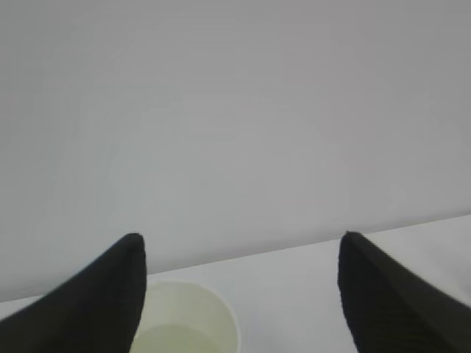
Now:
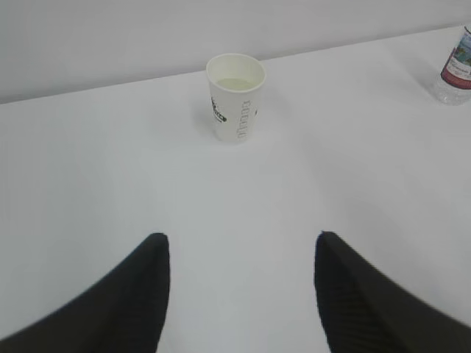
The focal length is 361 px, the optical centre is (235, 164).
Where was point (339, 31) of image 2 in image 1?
[339, 217]
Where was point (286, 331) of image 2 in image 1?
out of view
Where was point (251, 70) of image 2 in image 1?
[207, 312]
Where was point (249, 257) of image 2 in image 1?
out of view
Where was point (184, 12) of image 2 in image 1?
[103, 191]
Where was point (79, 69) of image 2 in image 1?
out of view
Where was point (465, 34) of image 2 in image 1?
out of view
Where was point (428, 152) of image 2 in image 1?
out of view
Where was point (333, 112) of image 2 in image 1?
out of view
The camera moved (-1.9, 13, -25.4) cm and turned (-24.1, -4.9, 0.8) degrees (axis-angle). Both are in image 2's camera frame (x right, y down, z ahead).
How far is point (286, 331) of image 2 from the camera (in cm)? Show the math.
Match in image 1: out of view, so can't triangulate
Depth ≈ 38.8 cm
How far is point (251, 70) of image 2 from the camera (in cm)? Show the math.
Match in image 1: (207, 312)
Lens distortion: small
Without the rotation = (207, 312) rotated by (24.1, 4.9, -0.8) degrees = (240, 152)
Parallax in y = 152 − 70 = 82 px
Pixels from centre = 152 − 164 = -12 px
Depth = (focal length × move down − pixels from centre × move ahead) / parallax = (361 × 13 − (-12) × (-25.4)) / 82 = (4693 − 304.8) / 82 = 4388.2 / 82 = 53.5 cm
